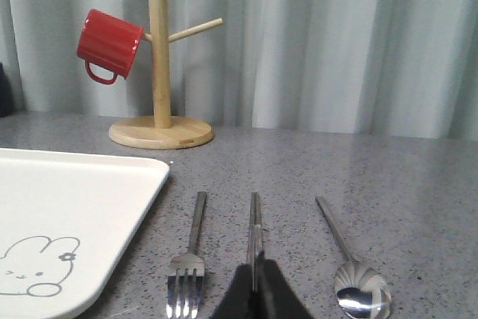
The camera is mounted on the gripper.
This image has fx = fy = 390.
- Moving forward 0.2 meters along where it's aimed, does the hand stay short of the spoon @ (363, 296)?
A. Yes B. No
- B
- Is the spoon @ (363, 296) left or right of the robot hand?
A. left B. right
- B
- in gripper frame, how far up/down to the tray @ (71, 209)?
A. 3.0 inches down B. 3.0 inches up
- A
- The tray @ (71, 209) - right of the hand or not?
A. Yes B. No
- B
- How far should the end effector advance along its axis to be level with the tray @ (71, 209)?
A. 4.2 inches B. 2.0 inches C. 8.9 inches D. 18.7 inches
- C
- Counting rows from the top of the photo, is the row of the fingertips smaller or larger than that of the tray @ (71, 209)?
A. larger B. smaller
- A
